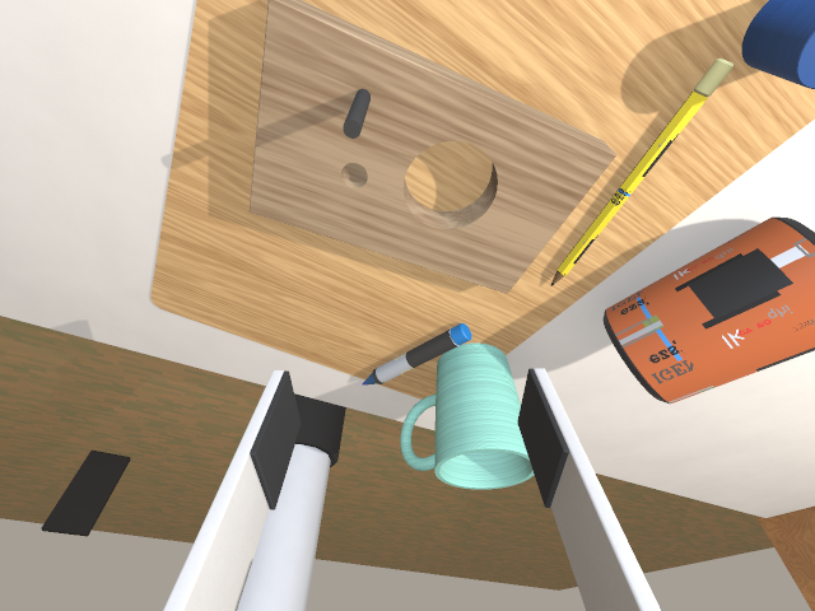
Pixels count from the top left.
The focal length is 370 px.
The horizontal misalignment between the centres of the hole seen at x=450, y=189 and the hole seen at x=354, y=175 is 5.0 cm.
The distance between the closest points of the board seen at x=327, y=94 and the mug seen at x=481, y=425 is 7.3 cm.
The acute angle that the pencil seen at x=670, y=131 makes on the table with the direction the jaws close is 72 deg.
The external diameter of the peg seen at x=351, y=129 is 0.7 cm.
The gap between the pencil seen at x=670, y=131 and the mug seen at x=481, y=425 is 7.7 cm.
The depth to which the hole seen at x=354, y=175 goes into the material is 0.6 cm.
